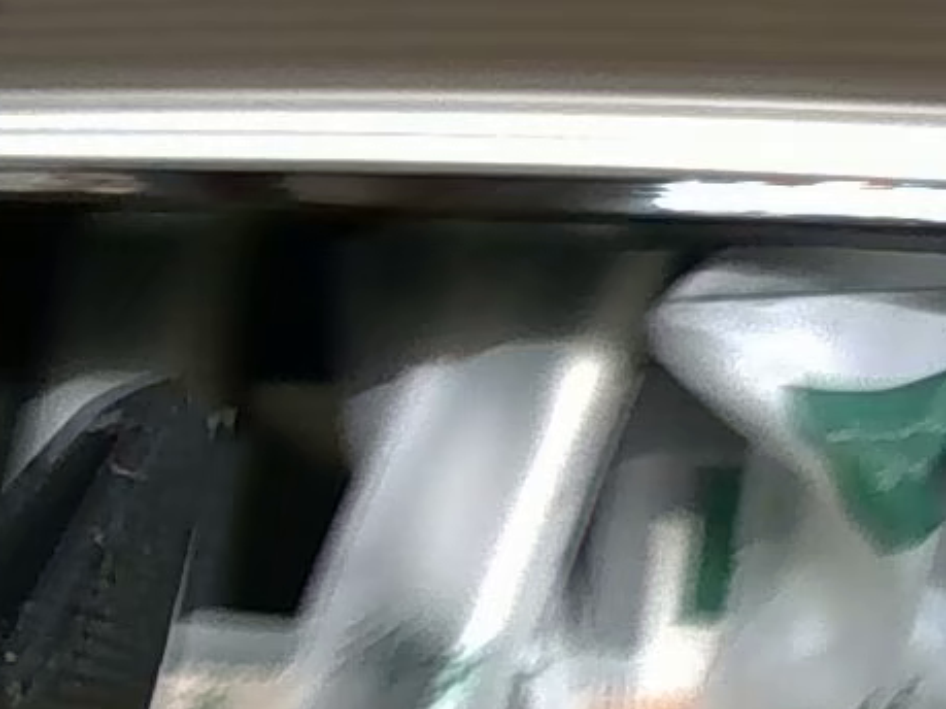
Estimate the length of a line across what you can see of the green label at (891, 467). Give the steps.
Actual size ≈ 2.5 cm
Edges: (881, 386), (902, 551)
Apparent size = √((902 - 881)² + (551 - 386)²) = 166 px
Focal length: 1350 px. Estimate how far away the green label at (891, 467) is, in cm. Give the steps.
Distance = focal length · actual size / apparent size = 1350 · 2.5 / 166 = 20.3 cm
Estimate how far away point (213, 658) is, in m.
0.252
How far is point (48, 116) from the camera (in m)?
0.225
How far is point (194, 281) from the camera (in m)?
0.261
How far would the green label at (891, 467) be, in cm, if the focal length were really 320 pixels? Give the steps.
Distance = focal length · actual size / apparent size = 320 · 2.5 / 166 = 4.8 cm
